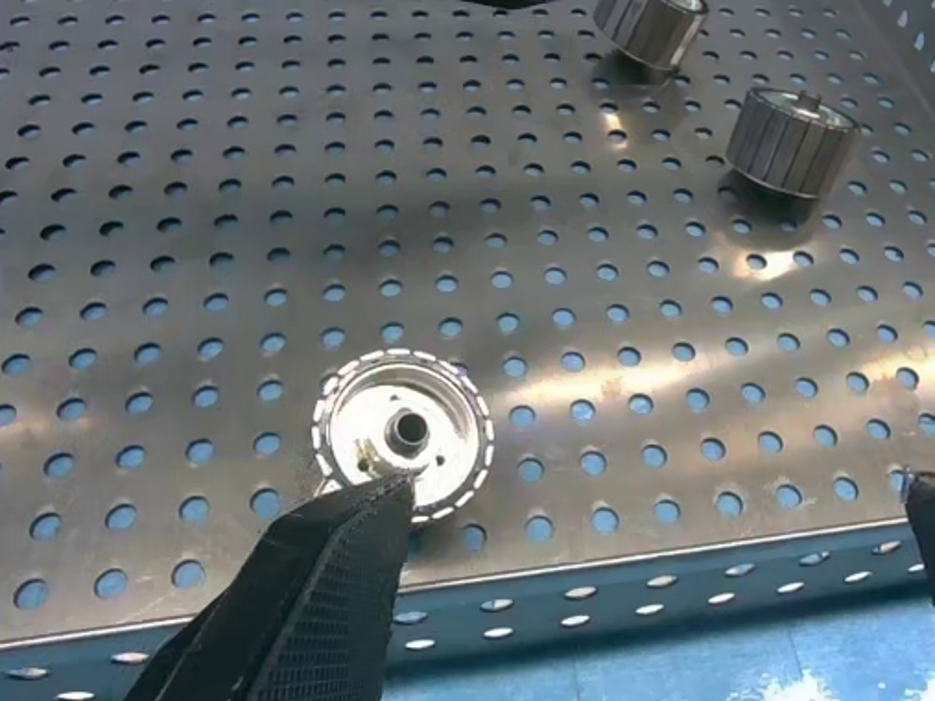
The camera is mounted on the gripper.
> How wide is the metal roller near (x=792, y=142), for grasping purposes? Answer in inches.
1.4 inches
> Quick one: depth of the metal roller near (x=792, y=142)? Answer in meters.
0.222 meters
